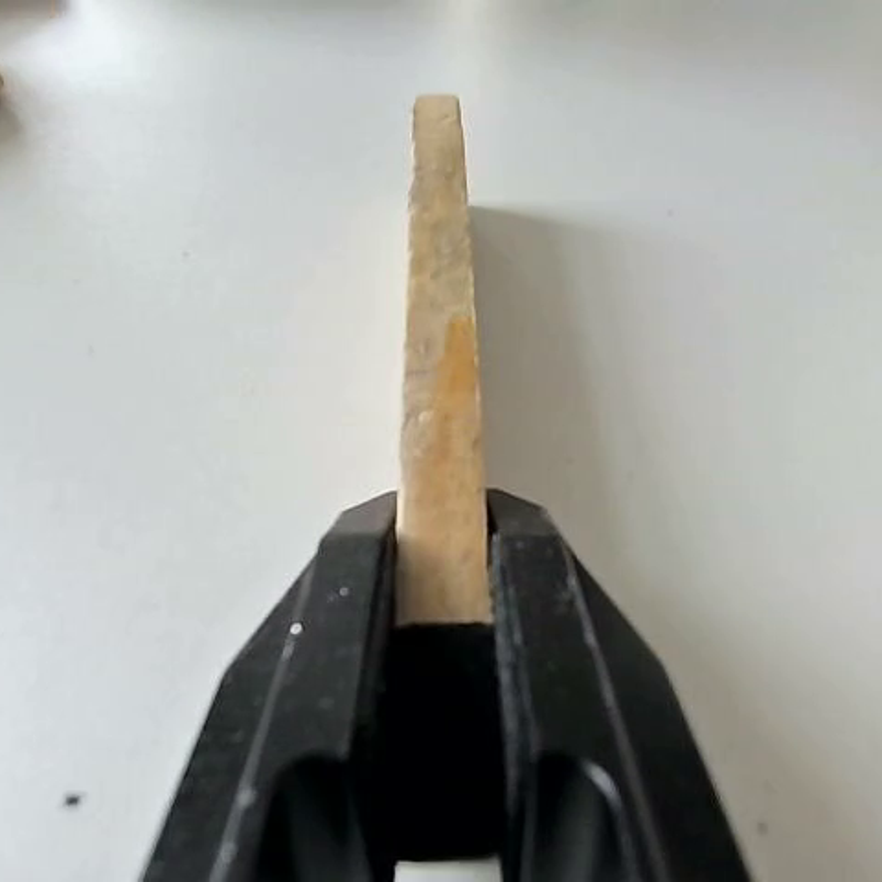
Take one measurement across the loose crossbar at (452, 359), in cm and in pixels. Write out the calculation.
Real span: about 1.3 cm
Opposite edges: (405, 359), (478, 359)
Span in pixels = 478 - 405 = 73 px
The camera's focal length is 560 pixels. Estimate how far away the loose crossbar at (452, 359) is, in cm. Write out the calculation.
Distance = focal length * real span / span in pixels = 560 * 1.3 / 73 = 10.0 cm
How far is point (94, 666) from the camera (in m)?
0.094
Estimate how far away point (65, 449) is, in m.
0.118
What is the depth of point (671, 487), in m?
0.115
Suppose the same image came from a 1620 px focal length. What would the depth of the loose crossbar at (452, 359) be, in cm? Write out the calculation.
Distance = focal length * real span / span in pixels = 1620 * 1.3 / 73 = 28.8 cm
